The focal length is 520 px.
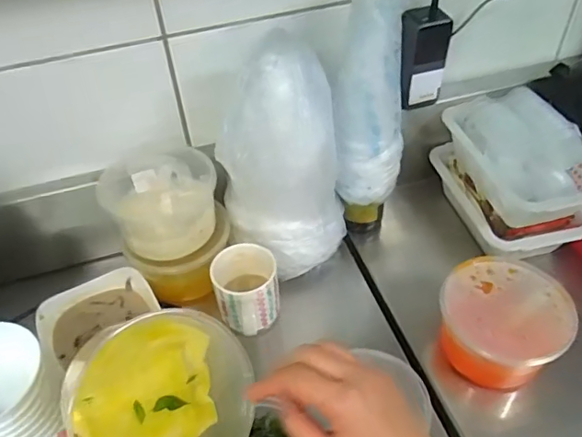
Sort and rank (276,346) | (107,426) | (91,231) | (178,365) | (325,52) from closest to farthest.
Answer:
(107,426) → (178,365) → (325,52) → (276,346) → (91,231)

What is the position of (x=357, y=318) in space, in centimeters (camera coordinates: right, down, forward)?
(10.6, 16.1, 82.8)

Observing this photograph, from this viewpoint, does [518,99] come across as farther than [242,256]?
Yes

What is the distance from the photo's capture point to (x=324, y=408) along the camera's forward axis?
0.345 meters

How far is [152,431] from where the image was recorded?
472 mm

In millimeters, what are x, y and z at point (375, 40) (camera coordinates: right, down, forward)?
(95, -201, 600)

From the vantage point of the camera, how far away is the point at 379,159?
27.41 inches

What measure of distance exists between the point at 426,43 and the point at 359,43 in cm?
13.6

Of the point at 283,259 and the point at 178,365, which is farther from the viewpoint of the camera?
the point at 283,259

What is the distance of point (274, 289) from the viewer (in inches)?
26.08

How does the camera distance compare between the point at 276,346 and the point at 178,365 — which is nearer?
the point at 178,365

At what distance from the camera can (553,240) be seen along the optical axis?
2.264ft

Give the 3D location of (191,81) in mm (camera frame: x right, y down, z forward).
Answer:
(-127, -174, 671)

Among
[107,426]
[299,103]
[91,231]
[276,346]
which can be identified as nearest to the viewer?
[107,426]

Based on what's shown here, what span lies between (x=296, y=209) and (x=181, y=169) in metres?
0.166

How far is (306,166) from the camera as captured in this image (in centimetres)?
62.2

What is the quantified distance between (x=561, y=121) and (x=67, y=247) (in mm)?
850

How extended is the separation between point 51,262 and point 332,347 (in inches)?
29.27

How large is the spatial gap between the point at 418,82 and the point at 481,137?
0.388 feet

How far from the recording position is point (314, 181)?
25.22 inches

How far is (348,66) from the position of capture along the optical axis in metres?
0.630

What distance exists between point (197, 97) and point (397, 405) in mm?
480

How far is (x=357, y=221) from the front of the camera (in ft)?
2.568
